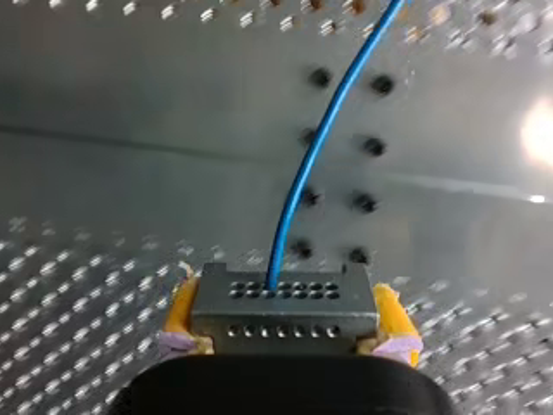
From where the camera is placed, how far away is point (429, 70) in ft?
0.823

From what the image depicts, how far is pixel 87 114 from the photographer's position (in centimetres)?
28.1

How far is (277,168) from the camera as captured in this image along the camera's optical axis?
27.3cm

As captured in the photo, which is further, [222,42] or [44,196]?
[44,196]

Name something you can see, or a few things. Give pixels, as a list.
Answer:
- blue cable (317, 137)
- connector (280, 293)

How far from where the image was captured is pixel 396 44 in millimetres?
250

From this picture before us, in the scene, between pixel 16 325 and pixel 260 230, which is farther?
pixel 16 325

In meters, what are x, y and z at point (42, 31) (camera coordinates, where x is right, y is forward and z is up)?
(-0.121, 0.274, 0.091)

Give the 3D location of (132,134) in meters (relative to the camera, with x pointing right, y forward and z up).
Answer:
(-0.077, 0.280, 0.039)

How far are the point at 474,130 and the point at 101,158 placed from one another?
0.195 m

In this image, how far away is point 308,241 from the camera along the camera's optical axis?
27.9cm

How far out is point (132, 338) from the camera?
1.016 ft

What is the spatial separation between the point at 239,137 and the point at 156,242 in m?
0.077

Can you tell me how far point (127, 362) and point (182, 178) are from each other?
0.121 m

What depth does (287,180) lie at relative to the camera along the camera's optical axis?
273mm

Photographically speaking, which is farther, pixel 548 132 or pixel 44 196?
pixel 44 196

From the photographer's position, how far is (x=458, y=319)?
277 millimetres

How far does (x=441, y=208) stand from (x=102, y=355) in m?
0.216
